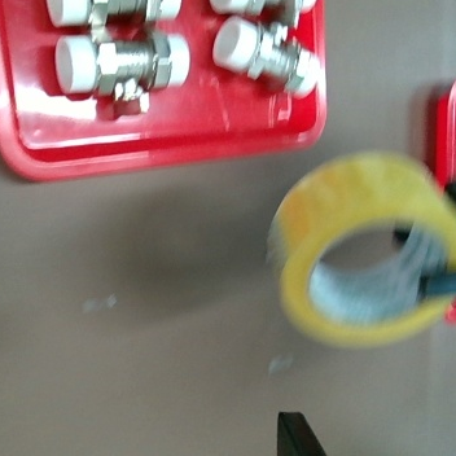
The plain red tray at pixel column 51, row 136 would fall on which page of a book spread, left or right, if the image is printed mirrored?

right

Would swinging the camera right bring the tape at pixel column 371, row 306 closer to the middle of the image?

yes

